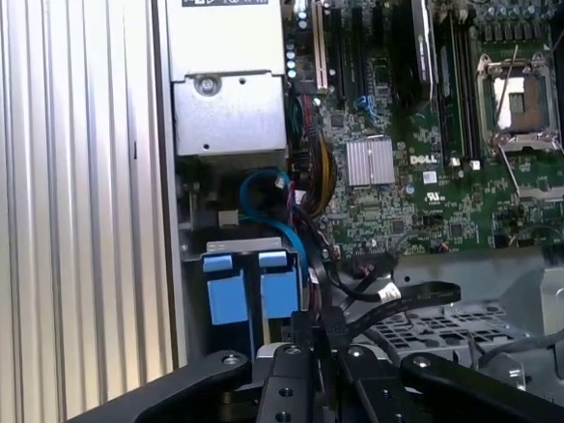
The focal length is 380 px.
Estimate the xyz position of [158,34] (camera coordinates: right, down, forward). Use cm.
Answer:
(-6.9, -9.9, 21.3)

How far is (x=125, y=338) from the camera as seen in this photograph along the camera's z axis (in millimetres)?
372

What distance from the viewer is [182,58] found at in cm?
21.5

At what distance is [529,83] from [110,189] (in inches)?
16.78

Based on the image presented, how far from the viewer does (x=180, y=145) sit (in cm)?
21.5

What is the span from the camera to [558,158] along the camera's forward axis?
37.1 centimetres

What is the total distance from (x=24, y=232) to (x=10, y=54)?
0.581ft

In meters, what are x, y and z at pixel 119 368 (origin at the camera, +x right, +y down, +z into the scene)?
(-0.159, 0.153, 0.371)

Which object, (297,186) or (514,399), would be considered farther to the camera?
(297,186)

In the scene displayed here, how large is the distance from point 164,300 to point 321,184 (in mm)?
198

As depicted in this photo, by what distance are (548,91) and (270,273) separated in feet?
1.132

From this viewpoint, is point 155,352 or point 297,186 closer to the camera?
point 297,186

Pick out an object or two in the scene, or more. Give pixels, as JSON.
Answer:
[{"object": "black wire connector", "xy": [382, 311]}]

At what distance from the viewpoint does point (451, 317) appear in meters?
0.364

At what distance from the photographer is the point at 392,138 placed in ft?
1.199

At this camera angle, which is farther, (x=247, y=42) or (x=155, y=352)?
(x=155, y=352)

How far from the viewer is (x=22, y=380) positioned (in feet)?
1.200

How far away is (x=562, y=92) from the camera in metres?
0.370
